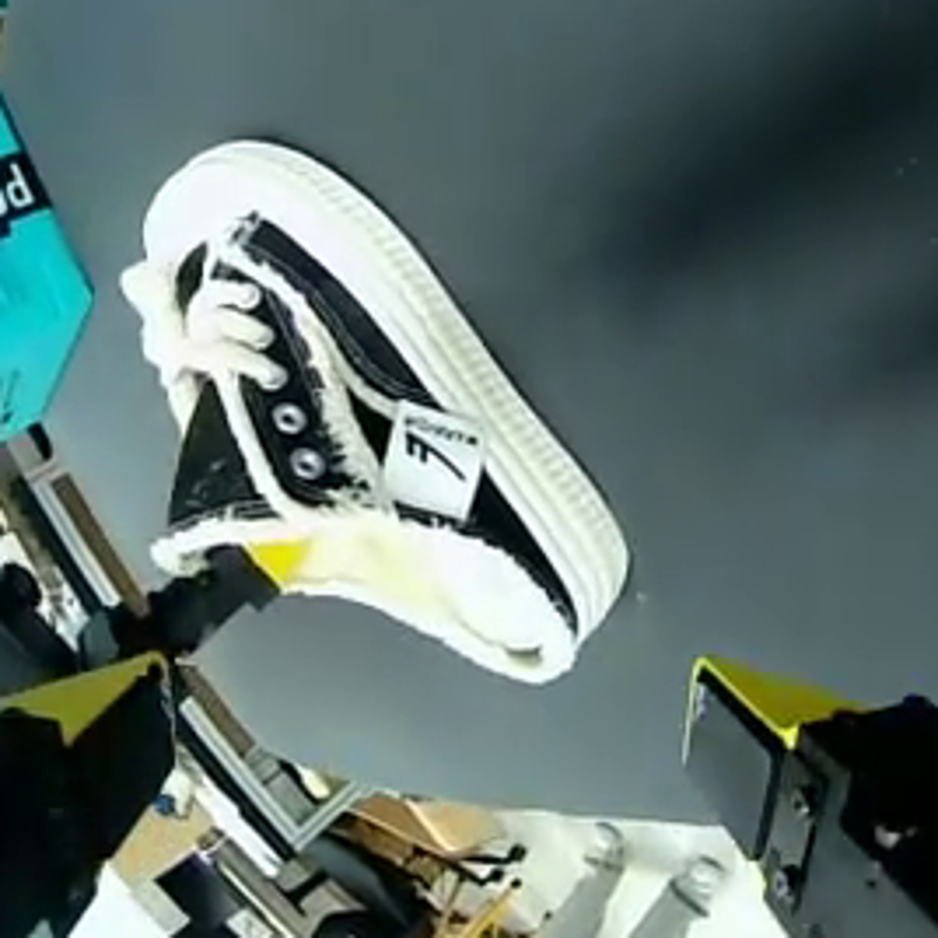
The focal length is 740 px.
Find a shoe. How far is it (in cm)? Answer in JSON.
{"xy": [365, 449], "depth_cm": 24.7}
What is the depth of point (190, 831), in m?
1.622
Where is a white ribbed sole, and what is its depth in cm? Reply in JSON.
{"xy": [236, 180], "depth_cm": 28.0}
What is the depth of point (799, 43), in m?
0.159
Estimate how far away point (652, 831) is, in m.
1.678
